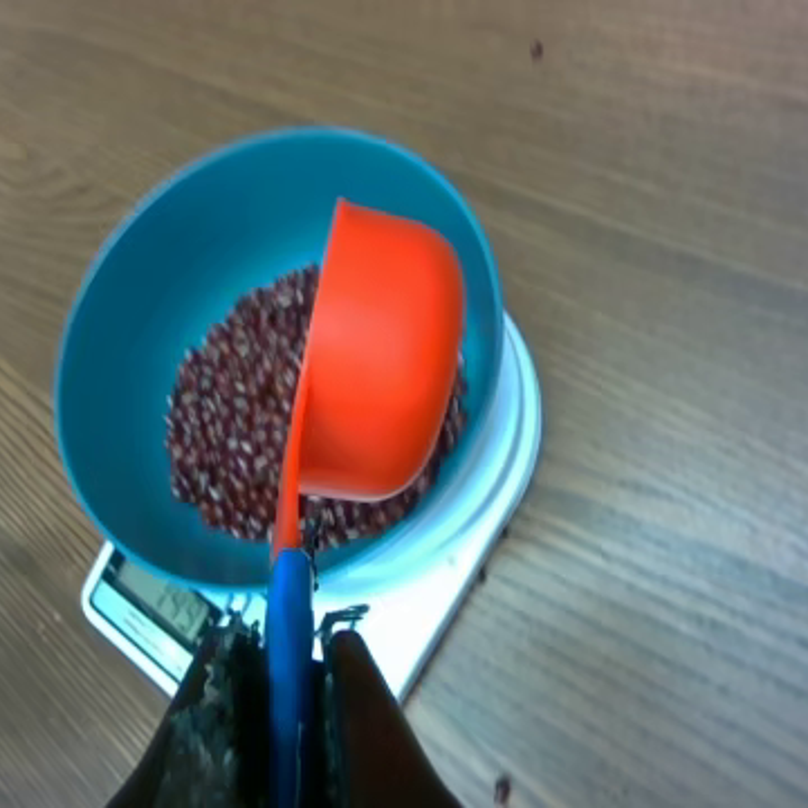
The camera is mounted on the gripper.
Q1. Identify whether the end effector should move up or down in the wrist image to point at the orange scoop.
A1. up

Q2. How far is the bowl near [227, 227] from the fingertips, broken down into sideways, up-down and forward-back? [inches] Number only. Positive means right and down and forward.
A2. (-1.4, -0.4, 9.1)

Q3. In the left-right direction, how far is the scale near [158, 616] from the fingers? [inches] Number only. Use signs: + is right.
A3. -2.7

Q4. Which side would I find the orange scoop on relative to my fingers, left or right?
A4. right

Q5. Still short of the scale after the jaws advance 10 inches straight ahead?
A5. no

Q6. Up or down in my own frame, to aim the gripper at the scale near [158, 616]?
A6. down

